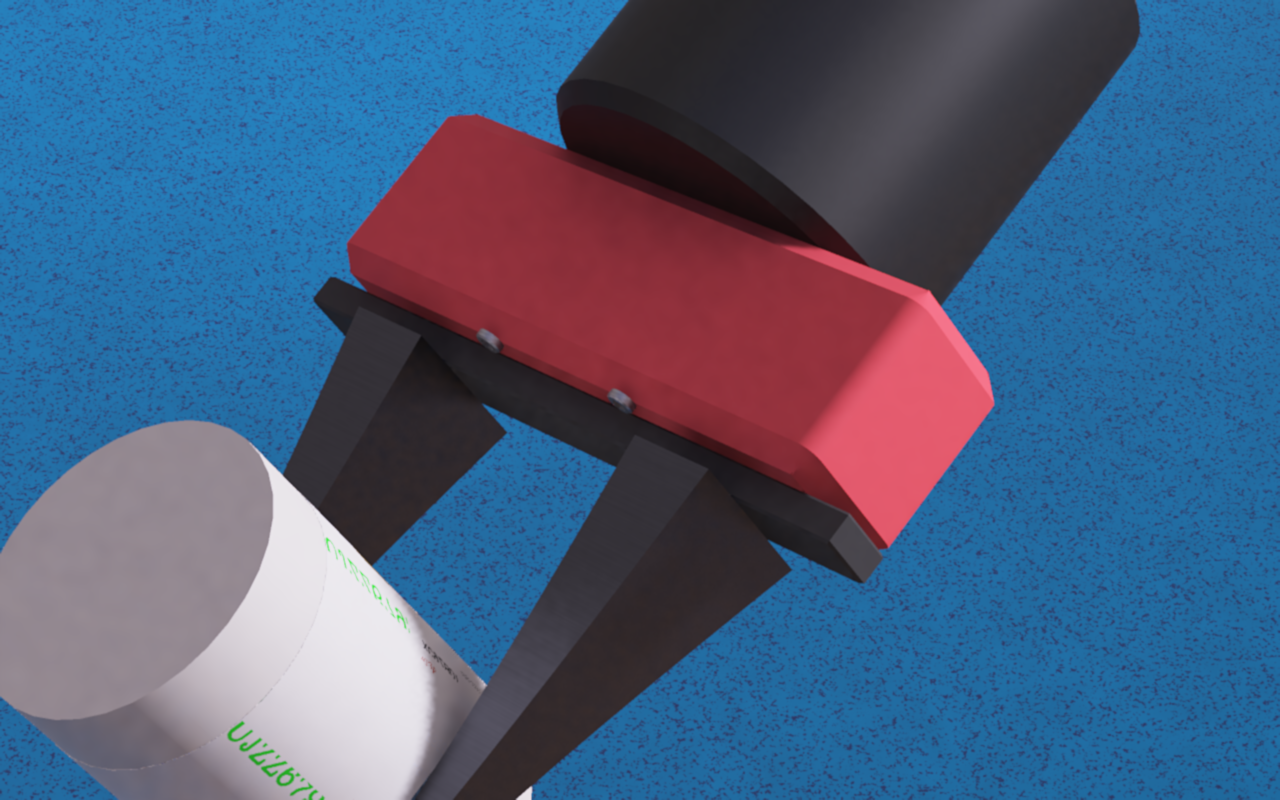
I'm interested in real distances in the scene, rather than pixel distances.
Question: What distance is there between the spot at pixel (905,121) and the spot at pixel (263,281)?
Answer: 221cm.

Question: Quick one: depth of the spot at pixel (1101,112)?
Answer: 304cm.

Question: Which of the two, the spot at pixel (910,528) or the spot at pixel (365,402), is further from the camera?
Answer: The spot at pixel (910,528).

Question: Identify whichever of the spot at pixel (263,281) and the spot at pixel (905,121) lies farther from the camera.
Answer: The spot at pixel (263,281).

